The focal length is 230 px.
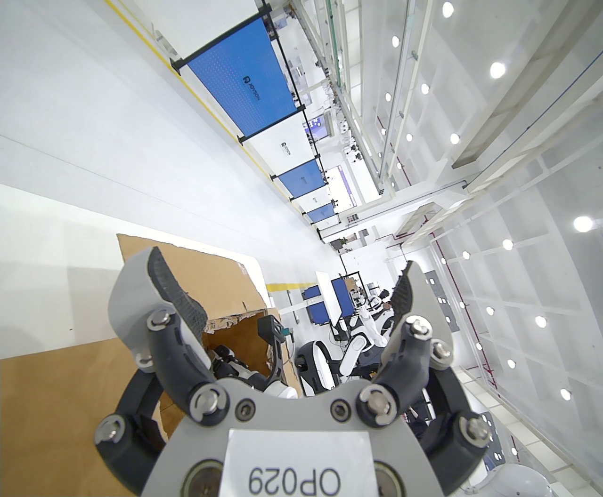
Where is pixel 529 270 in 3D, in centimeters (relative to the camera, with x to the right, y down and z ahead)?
(488.4, 34.1, 433.8)

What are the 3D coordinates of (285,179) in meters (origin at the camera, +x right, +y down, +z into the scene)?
(-0.158, -1.635, 4.936)

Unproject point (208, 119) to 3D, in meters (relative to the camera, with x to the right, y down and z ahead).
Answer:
(-1.039, -1.668, 2.725)

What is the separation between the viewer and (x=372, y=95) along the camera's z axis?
281.01 inches

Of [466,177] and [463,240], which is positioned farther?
[463,240]

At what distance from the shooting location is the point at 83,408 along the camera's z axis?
22.6 centimetres

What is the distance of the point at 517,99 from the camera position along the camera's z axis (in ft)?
10.06

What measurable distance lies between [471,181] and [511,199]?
0.83 meters

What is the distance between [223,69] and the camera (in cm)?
248.4

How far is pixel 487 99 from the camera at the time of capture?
11.016 feet

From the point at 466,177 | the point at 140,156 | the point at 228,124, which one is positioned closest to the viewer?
the point at 140,156

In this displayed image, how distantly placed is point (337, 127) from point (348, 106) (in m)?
0.82

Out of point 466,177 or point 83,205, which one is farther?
point 466,177

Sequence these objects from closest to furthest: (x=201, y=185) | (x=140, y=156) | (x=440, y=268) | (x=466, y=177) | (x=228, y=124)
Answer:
(x=140, y=156)
(x=201, y=185)
(x=228, y=124)
(x=466, y=177)
(x=440, y=268)

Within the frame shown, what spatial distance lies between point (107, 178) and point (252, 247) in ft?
5.36

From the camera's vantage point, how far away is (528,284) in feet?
14.75

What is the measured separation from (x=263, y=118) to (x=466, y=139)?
3.83m

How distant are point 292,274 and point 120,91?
9.823 feet

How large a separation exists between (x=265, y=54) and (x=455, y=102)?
3.90 m

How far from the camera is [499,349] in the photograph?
20.177 feet

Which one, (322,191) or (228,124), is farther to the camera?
(322,191)

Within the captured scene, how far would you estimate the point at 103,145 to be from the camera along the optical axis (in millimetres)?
1203

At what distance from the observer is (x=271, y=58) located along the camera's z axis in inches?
98.18
